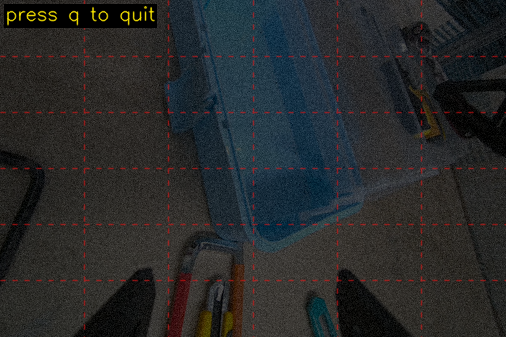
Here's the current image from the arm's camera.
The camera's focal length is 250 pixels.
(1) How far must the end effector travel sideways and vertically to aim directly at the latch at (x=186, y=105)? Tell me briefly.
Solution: You'd go 1.9 inches to the left and 0.6 inches up.
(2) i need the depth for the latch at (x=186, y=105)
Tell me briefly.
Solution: It's roughly 9.0 inches from the lens.
